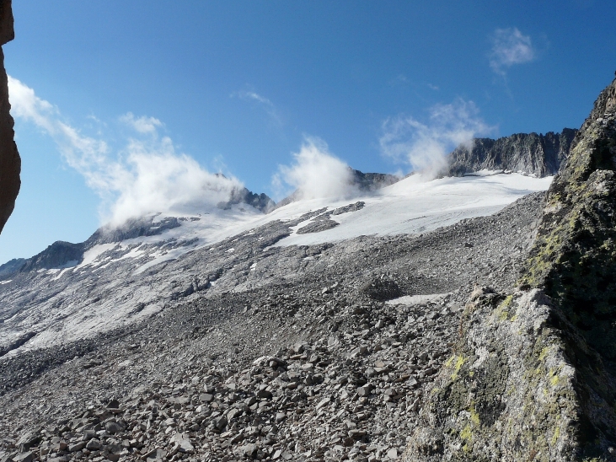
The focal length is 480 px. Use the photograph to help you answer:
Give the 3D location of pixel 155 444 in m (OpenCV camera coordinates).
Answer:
(-3.84, 5.37, 11.76)

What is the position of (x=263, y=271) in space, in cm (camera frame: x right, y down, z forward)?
(-437, 390, 4601)

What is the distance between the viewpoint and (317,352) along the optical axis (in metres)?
14.1

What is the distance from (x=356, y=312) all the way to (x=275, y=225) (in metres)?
60.5

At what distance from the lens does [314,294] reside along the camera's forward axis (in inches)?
938

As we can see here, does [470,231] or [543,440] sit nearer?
[543,440]

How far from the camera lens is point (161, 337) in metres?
24.9

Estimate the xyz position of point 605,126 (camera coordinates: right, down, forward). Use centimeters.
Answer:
(446, -157, 737)

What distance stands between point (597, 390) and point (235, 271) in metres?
46.6

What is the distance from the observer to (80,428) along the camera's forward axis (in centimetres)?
1332

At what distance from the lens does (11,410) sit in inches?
751

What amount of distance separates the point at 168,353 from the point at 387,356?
40.2ft

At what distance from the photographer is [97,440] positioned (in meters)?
12.4

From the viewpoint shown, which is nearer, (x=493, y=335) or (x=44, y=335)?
(x=493, y=335)

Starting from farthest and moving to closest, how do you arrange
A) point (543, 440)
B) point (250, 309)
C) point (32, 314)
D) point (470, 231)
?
1. point (32, 314)
2. point (470, 231)
3. point (250, 309)
4. point (543, 440)

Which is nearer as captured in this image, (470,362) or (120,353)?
(470,362)

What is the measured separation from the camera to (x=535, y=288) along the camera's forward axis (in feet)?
18.2

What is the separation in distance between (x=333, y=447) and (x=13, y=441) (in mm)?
11679

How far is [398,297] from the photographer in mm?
21838

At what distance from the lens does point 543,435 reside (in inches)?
160

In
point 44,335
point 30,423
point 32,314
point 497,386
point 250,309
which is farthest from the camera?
point 32,314

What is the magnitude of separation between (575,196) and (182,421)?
10.6 meters

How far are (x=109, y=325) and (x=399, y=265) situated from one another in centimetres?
2797
